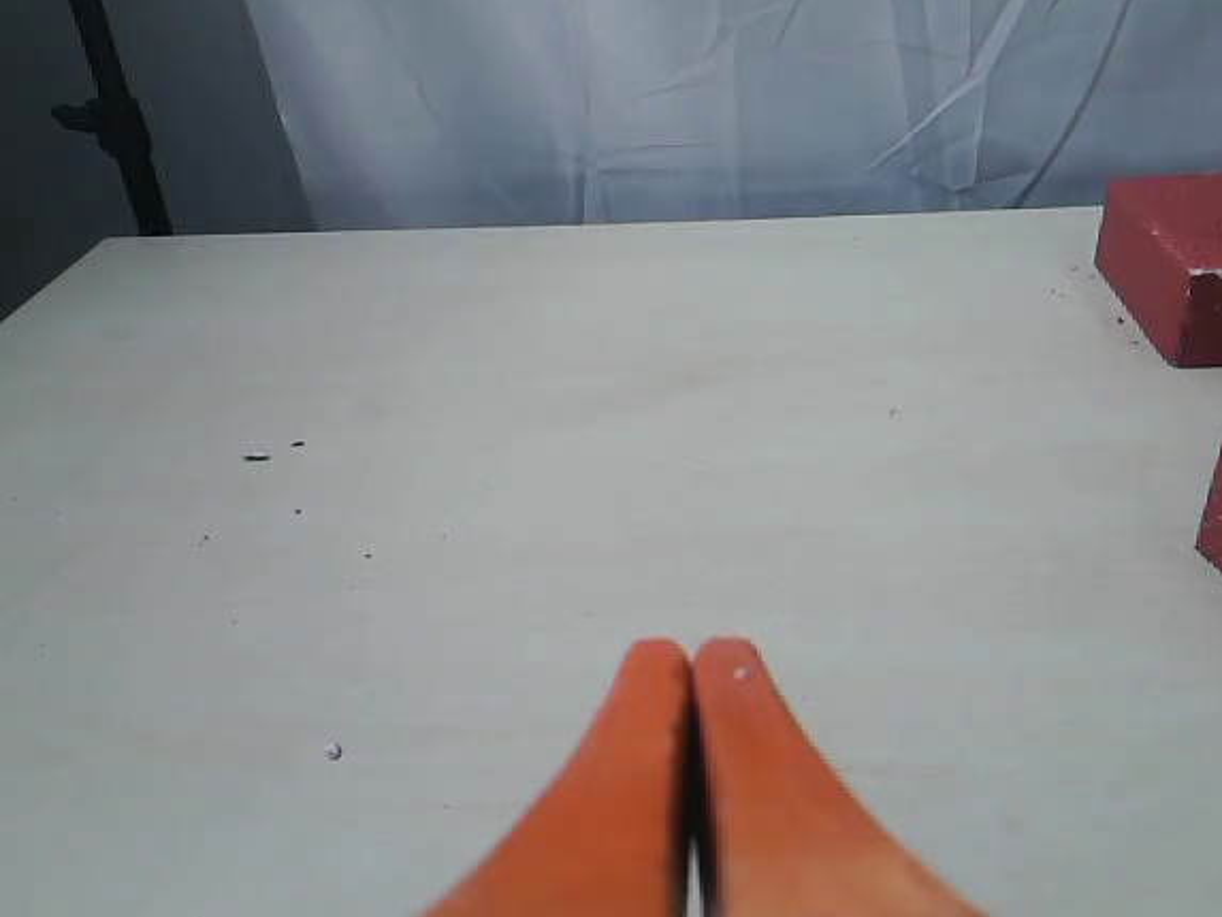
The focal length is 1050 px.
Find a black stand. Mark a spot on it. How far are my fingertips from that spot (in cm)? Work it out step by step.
Where the fingertips would meet: pixel (693, 722), depth ≈ 12.0 cm
Black stand: pixel (118, 107), depth ≈ 67.5 cm
Ahead = object depth − fingertip depth = 67.5 − 12.0 = 55.5 cm
Right of the fingertips ≈ -35.9 cm
Down from the fingertips ≈ -24.5 cm
Total distance = √(ahead² + right² + down²) = √(55.5² + (-35.9)² + (-24.5)²) = 70.5 cm
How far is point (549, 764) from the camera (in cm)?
31.9
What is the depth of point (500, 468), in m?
0.452
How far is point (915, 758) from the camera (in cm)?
31.5
